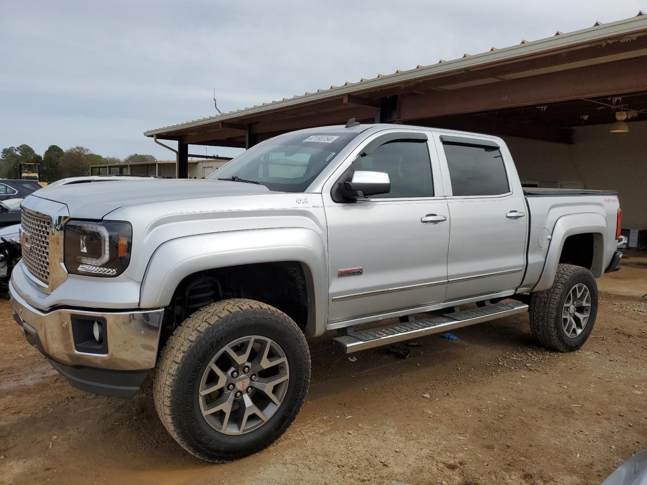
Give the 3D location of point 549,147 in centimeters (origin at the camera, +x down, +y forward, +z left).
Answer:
(-304, 1638, -725)

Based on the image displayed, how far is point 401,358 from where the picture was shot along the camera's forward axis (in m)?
4.82

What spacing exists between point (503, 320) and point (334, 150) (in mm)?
3986

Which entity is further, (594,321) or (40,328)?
(594,321)

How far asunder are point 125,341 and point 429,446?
6.37ft

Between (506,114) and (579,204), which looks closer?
(579,204)

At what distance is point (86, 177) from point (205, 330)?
4.06 metres

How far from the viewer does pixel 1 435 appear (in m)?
3.20

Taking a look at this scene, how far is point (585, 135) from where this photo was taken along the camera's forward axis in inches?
626

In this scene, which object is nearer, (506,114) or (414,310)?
(414,310)

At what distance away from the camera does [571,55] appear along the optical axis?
24.2 feet

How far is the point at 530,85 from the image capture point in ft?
28.5

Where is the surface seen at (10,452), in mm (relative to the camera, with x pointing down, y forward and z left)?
(1237, 3004, 1841)

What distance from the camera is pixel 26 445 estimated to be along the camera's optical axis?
3.09 m

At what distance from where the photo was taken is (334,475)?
111 inches

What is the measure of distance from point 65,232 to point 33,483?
1348 mm

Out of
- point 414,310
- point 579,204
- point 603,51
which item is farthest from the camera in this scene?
point 603,51

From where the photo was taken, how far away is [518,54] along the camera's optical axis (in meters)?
7.27

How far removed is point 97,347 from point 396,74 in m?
7.81

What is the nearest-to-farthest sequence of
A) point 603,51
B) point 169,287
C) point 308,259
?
point 169,287 → point 308,259 → point 603,51

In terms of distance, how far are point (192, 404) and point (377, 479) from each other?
1092 millimetres

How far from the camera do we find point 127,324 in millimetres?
2533

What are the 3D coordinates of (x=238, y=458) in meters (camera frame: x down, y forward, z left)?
(1.25, 2.94, 0.49)
